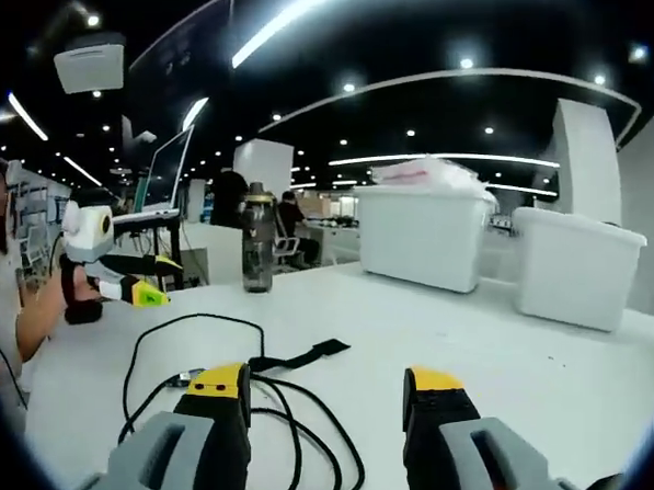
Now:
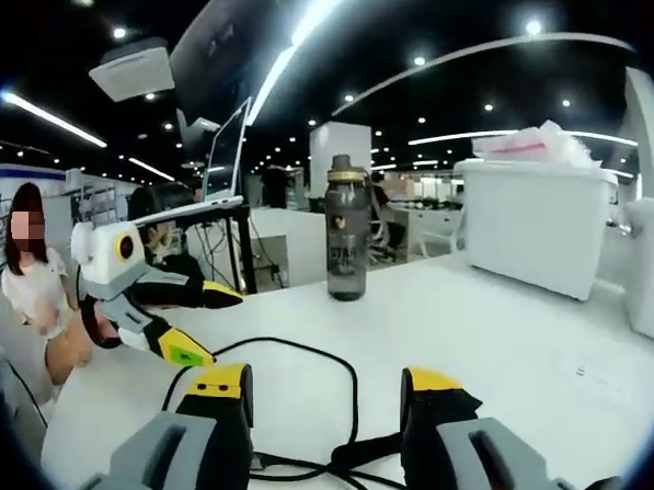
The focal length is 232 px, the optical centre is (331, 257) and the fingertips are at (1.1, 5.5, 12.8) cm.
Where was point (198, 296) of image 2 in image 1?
[152, 267]
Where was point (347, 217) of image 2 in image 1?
[258, 228]
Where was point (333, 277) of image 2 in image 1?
[247, 277]
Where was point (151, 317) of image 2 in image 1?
[124, 274]
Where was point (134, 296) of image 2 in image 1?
[106, 263]
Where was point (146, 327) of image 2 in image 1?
[122, 280]
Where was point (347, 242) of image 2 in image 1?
[257, 248]
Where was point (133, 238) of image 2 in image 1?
[109, 218]
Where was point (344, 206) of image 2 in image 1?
[256, 220]
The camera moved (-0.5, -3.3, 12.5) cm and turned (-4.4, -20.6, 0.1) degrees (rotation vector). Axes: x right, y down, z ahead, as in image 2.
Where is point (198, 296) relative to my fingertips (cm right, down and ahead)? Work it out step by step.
Match in image 1: (152, 267)
Lens distortion: too large to triangulate
Estimated depth ≈ 22.2 cm
Right of the camera ≈ -14.6 cm
Down from the camera ≈ 4.3 cm
Offset = (right, down, depth) − fingertips = (-14.6, 4.3, 22.2) − (1.1, 5.5, 12.8) = (-15.7, -1.2, 9.4) cm
Between the fingers? no
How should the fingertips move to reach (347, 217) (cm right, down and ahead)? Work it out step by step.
Match in image 1: (258, 228)
Lens distortion: small
Without the rotation = (258, 228) rotated by (4.4, 20.6, -0.1) degrees = (343, 211)
Disparity in y = 211 − 217 = -6 px, too small to triangulate
Estimated depth ≈ 35.7 cm
Right of the camera = (x − centre x) × depth ÷ focal length = (347 − 331) × 35.7 ÷ 232 = 2.5 cm
Down from the camera = (y − centre y) × depth ÷ focal length = (217 − 257) × 35.7 ÷ 232 = -6.2 cm
Offset = (right, down, depth) − fingertips = (2.5, -6.2, 35.7) − (1.1, 5.5, 12.8) = (1.4, -11.7, 22.9) cm
Between the fingers? no
